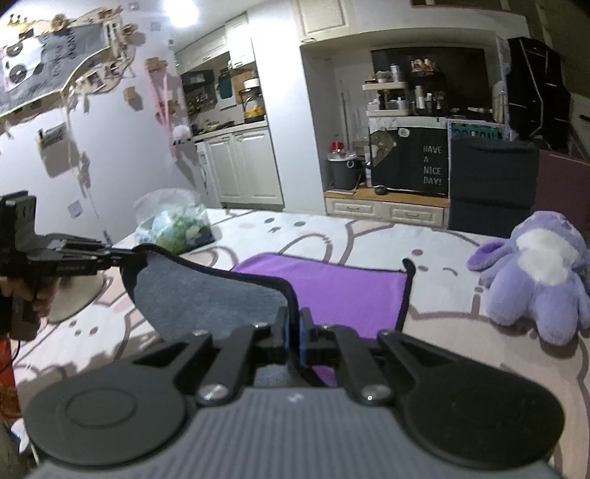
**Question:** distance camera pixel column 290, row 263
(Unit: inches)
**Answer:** About 18.2 in from the camera.

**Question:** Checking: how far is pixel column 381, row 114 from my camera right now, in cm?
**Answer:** Somewhere near 180.4 cm.

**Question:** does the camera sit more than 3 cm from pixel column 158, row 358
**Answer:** yes

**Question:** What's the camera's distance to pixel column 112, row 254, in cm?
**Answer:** 28.0 cm, roughly.

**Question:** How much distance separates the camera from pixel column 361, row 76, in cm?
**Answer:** It's 201.3 cm away.

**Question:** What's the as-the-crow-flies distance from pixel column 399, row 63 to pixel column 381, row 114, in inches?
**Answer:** That's roughly 22.0 in.

